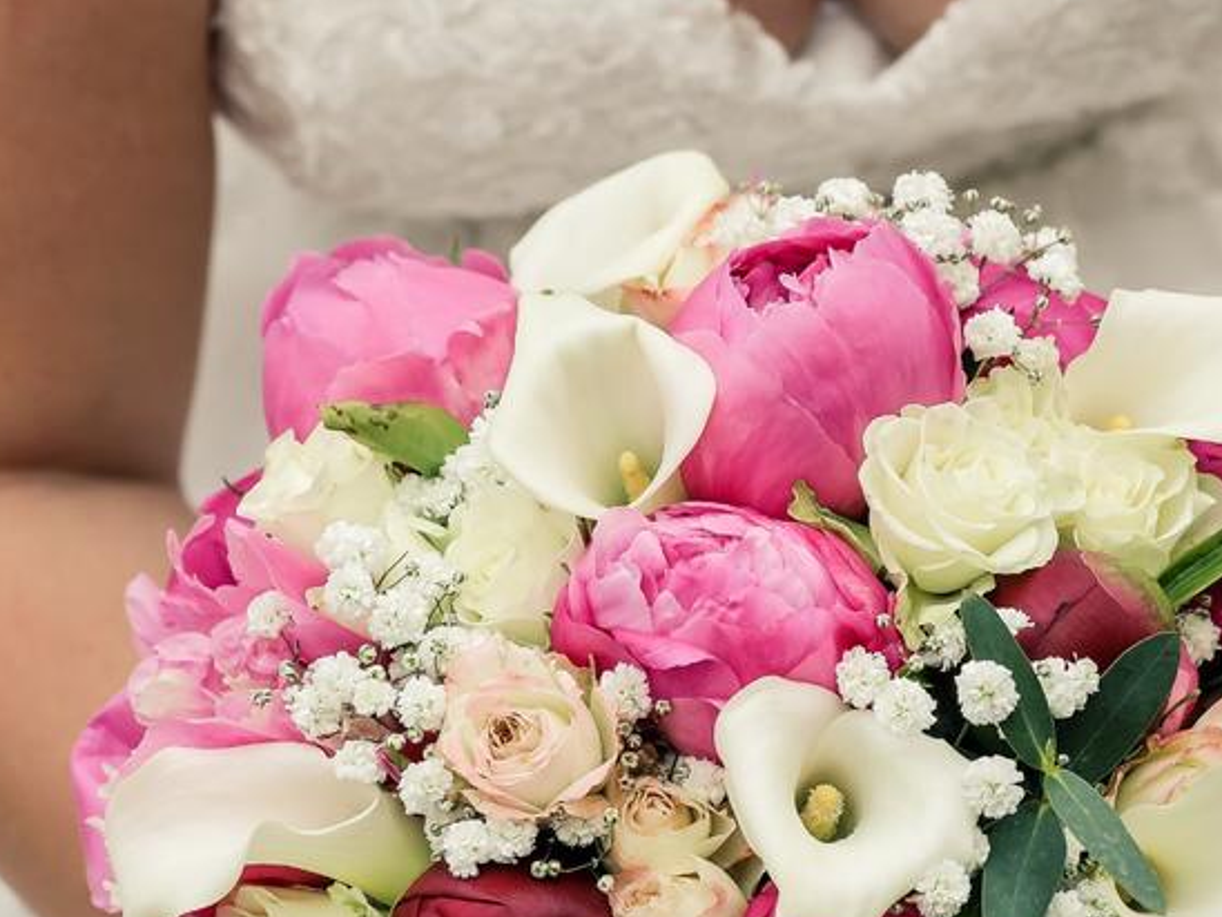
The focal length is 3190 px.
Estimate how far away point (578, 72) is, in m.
0.911
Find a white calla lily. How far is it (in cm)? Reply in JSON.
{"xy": [248, 826], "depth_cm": 61.8}
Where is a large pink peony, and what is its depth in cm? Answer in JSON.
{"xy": [719, 607], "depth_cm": 59.7}
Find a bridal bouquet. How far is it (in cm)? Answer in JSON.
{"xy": [750, 806], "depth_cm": 58.4}
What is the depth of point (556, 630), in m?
0.618
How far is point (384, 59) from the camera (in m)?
0.897
